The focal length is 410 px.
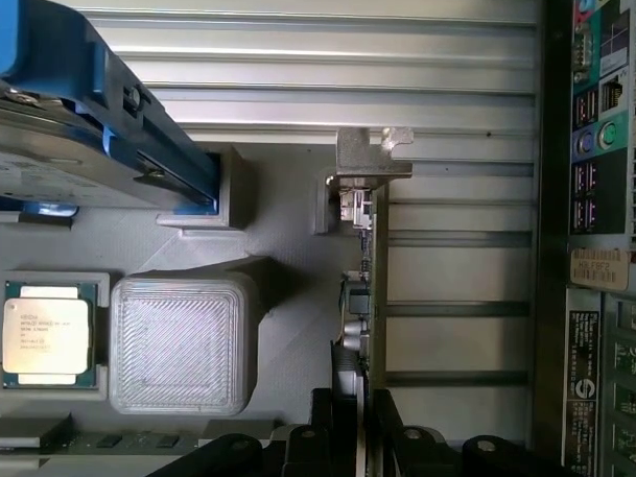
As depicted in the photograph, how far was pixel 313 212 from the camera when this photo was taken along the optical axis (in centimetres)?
22.4

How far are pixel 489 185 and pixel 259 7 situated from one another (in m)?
0.164

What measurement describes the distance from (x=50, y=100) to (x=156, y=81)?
0.170m

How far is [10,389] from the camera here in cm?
20.5

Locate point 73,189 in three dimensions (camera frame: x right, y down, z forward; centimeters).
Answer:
(-9.5, -1.9, 15.8)

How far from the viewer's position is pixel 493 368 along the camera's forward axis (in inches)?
9.07

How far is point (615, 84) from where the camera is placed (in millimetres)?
183

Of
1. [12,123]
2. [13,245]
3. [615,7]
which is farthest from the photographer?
[13,245]

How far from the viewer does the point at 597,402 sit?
210 mm

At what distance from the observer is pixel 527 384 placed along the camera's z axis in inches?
8.77

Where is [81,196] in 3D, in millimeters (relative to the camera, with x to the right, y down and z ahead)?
(-103, -18, 178)

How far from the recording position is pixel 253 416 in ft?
0.720

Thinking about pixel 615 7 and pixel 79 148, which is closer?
pixel 79 148

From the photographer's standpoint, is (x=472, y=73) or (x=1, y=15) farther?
(x=472, y=73)

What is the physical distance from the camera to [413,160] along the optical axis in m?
0.232

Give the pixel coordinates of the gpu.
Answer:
(377,291)

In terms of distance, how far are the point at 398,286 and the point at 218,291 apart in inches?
6.43

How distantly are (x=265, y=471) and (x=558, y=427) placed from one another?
189 mm
